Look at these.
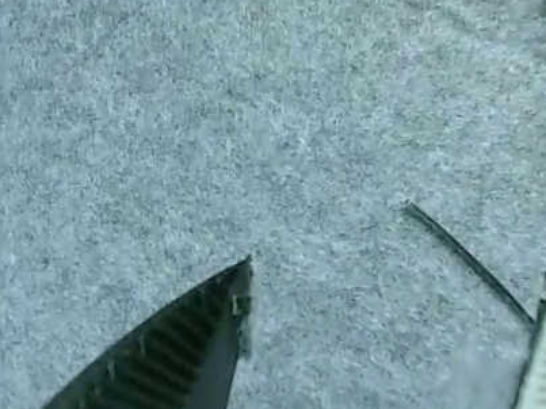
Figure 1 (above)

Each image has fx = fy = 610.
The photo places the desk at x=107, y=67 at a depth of 22cm.
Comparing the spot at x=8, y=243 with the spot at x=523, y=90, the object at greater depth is the spot at x=8, y=243.
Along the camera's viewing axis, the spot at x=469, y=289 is 18cm out.
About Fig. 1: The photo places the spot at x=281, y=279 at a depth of 19cm.
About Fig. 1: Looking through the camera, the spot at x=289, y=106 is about 19cm away.
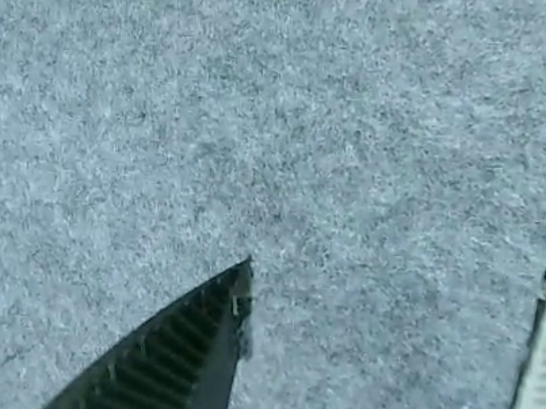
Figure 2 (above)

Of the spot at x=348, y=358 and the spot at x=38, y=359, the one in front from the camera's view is the spot at x=348, y=358.
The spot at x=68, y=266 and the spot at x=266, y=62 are 10cm apart.
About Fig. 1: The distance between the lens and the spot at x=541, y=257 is 17cm.
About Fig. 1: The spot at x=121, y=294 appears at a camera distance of 21cm.
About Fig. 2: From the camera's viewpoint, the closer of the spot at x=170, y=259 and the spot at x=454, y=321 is the spot at x=454, y=321.
